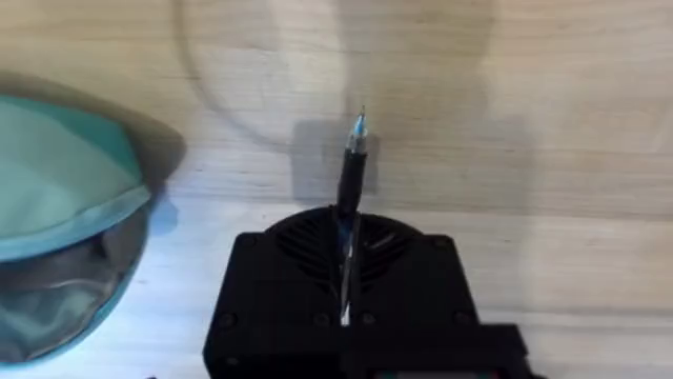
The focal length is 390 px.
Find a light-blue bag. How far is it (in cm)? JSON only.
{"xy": [74, 190], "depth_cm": 16.0}
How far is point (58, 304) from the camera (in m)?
0.192
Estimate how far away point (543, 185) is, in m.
0.221
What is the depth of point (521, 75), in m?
0.184
